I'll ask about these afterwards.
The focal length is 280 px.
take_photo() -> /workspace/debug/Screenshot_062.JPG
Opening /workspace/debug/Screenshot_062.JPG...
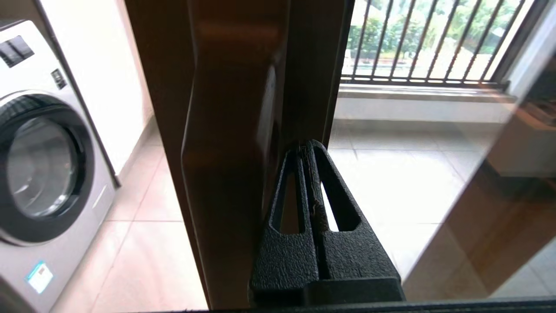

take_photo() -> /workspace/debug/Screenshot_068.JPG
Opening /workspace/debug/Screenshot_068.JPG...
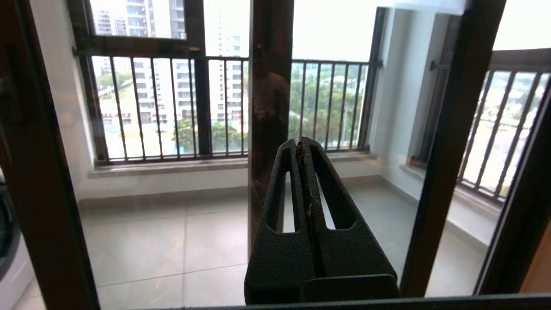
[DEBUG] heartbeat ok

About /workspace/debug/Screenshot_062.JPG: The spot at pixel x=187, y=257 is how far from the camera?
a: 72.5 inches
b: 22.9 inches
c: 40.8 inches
c: 40.8 inches
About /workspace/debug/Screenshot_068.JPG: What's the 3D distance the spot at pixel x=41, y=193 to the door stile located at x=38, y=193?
0.1 inches.
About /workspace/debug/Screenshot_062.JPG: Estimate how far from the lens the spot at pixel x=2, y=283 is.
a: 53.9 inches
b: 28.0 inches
b: 28.0 inches
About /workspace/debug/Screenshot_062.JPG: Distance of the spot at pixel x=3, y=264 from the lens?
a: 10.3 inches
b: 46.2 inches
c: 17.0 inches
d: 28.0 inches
d: 28.0 inches
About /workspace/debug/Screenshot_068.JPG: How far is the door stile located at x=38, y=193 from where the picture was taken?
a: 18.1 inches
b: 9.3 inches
a: 18.1 inches
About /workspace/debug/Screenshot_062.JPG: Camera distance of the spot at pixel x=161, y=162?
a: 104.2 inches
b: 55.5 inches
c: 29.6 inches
b: 55.5 inches
